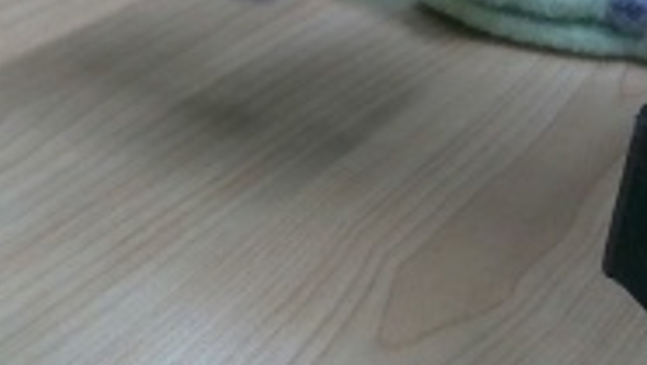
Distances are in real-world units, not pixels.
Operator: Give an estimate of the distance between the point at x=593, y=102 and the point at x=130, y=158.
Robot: Looks like 5.6 inches.
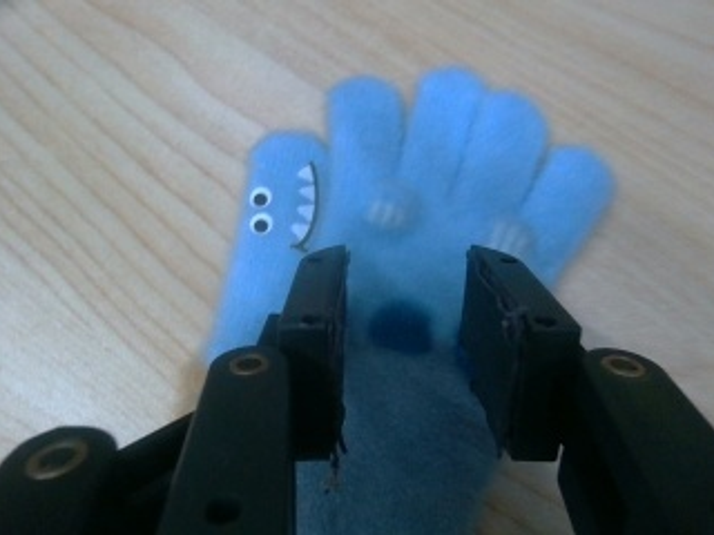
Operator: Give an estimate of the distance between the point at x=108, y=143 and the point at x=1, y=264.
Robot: Looks like 1.6 inches.
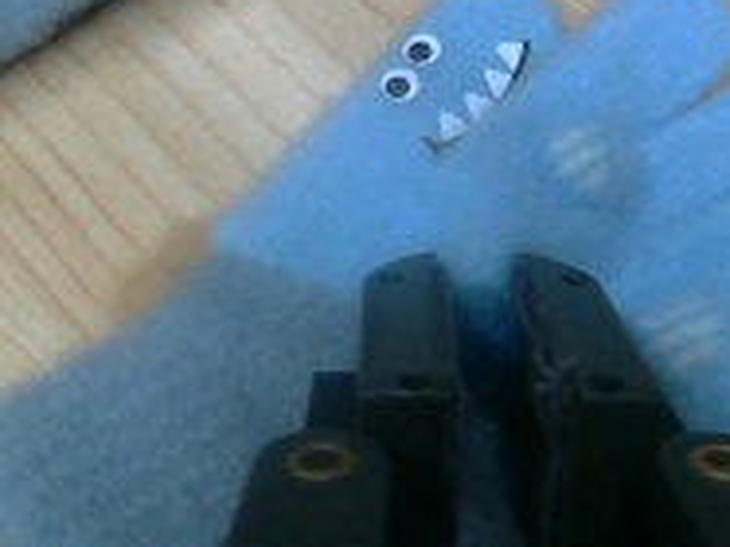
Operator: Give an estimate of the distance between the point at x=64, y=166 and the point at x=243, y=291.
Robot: Looks like 1.7 inches.
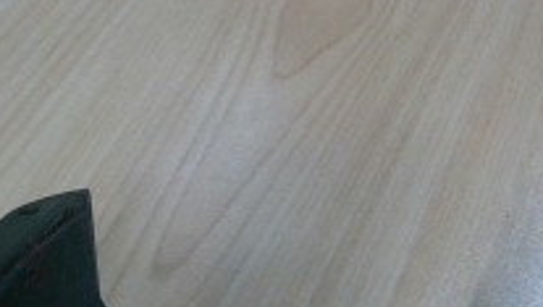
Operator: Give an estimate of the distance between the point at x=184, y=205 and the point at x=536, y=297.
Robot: Looks like 3.1 inches.
